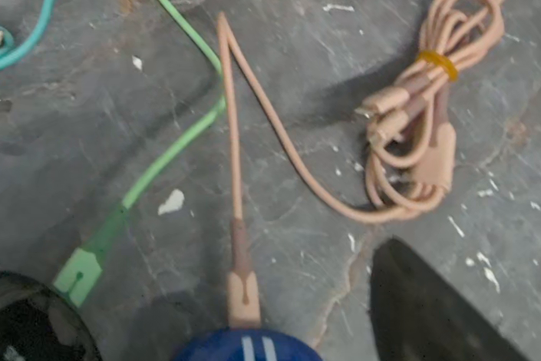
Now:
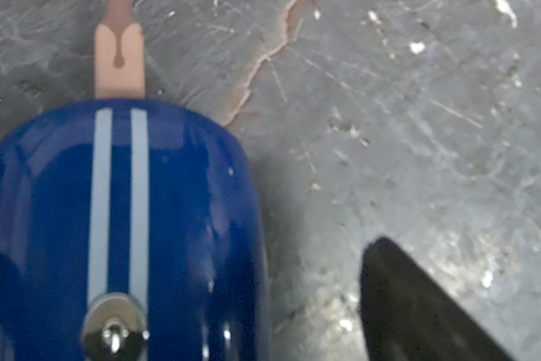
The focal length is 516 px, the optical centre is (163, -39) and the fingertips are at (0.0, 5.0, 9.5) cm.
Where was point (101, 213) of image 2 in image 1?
out of view
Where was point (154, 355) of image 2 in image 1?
out of view
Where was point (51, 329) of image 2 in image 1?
out of view
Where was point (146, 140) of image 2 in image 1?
[275, 360]
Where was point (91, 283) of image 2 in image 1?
out of view
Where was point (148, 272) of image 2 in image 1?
out of view
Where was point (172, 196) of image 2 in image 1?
out of view
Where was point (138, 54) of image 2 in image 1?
[256, 294]
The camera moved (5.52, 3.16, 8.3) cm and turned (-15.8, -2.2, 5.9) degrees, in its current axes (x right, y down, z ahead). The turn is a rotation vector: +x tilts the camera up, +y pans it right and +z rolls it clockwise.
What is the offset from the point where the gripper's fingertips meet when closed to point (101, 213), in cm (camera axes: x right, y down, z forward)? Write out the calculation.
Match in image 1: out of view, so can't triangulate
Estimated depth ≈ 8.7 cm
Right of the camera ≈ -1.0 cm
Down from the camera ≈ 4.0 cm
From the fingertips = (right, down, depth) - fingertips = (-1.0, 4.0, 8.7) - (0.0, 5.0, 9.5) = (-1.0, -1.0, -0.8) cm
If I closed now, would that point be between the fingertips? maybe
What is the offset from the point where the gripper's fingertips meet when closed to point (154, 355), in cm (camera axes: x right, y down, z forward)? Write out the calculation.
Match in image 1: out of view, so can't triangulate
Estimated depth ≈ 7.8 cm
Right of the camera ≈ -0.1 cm
Down from the camera ≈ 5.5 cm
From the fingertips = (right, down, depth) - fingertips = (-0.1, 5.5, 7.8) - (0.0, 5.0, 9.5) = (-0.1, 0.5, -1.7) cm
If I closed now, would that point be between the fingertips? yes
